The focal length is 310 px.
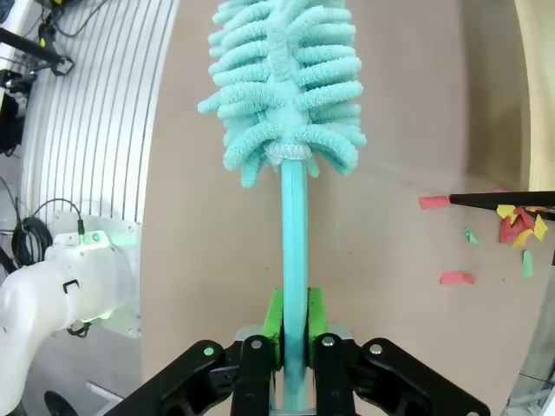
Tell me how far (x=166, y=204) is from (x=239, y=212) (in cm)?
10.2

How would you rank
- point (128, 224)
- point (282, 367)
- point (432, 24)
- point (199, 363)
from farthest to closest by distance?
point (128, 224) → point (432, 24) → point (282, 367) → point (199, 363)

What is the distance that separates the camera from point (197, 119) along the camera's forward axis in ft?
1.256

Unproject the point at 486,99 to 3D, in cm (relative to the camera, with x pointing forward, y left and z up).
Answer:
(33.1, -28.0, 15.5)

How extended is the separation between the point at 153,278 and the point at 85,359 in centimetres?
140.3

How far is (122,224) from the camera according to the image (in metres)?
0.551

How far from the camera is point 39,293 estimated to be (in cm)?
34.3

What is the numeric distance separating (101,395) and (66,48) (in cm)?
165.4

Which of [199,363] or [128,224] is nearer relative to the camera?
[199,363]

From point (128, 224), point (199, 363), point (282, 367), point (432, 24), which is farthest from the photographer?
point (128, 224)

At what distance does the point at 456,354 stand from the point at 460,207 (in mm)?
206

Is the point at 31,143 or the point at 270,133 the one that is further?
the point at 31,143

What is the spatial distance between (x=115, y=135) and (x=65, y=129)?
0.158 m

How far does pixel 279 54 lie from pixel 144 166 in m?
0.511

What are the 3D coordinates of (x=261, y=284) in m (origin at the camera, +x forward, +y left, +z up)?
(0.385, 0.020, -0.088)

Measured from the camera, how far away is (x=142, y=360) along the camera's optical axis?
41.8 centimetres

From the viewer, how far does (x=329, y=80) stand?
0.105 meters

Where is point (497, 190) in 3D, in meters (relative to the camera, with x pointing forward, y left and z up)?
(0.336, -0.287, 0.032)

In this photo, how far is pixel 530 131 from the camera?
0.185 metres

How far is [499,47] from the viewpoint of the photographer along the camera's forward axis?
32.1cm

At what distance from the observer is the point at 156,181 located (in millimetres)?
395

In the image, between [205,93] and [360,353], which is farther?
[205,93]

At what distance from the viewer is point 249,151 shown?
111 mm
